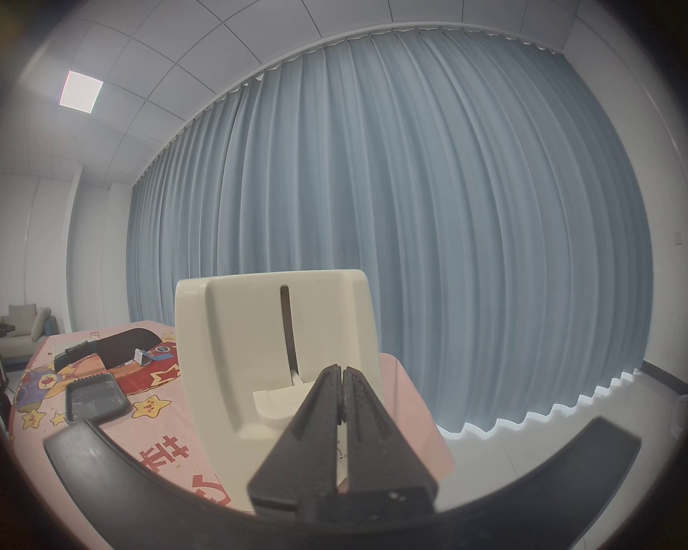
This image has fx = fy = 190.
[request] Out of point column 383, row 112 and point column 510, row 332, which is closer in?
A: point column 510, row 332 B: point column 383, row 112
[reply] A: point column 510, row 332
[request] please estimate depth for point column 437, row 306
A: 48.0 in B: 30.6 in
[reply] B: 30.6 in
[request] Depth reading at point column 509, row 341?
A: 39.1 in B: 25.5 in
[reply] B: 25.5 in
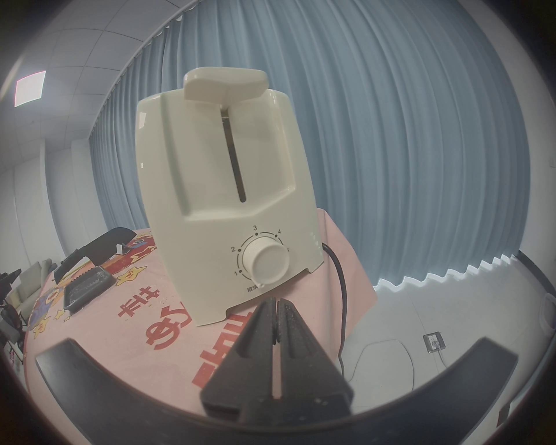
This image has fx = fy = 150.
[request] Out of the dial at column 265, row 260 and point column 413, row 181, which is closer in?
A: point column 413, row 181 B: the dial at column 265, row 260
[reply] B: the dial at column 265, row 260
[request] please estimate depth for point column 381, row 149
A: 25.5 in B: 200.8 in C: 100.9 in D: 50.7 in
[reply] A: 25.5 in
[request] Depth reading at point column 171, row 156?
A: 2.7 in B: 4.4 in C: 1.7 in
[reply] A: 2.7 in
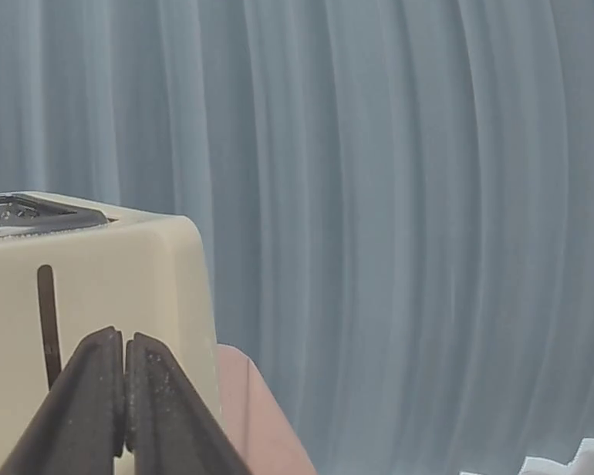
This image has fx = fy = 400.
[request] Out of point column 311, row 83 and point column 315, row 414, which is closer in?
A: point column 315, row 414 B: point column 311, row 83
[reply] B: point column 311, row 83
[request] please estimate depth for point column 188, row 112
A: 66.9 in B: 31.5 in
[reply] B: 31.5 in
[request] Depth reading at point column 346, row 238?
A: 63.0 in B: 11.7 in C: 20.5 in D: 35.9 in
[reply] D: 35.9 in
